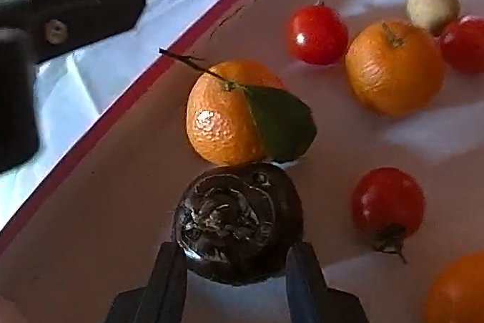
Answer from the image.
Does a 0.9 inches opening suffice to grasp the wrinkled dark fruit at (238, 220) across its width? No
Need depth of the green leaf at (282, 117) from the camera. No need to be exact. 6 inches
